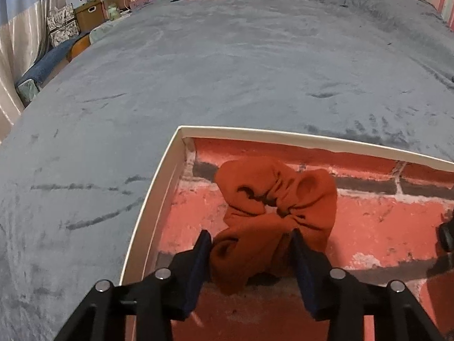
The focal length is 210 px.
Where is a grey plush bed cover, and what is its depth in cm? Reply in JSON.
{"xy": [248, 67], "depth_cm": 28.5}
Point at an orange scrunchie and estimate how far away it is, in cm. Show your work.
Location: (276, 207)
Edges: (271, 275), (277, 158)
Size in pixels = √((277 - 271)² + (275 - 158)²) = 117 px
Real size ≈ 7.6 cm
Distance = focal length × real size / size in pixels = 210 × 7.6 / 117 = 13.6 cm
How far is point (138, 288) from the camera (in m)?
0.07
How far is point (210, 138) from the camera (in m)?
0.17
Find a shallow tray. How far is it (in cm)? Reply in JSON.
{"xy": [153, 190], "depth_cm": 13.0}
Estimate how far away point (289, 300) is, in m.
0.12
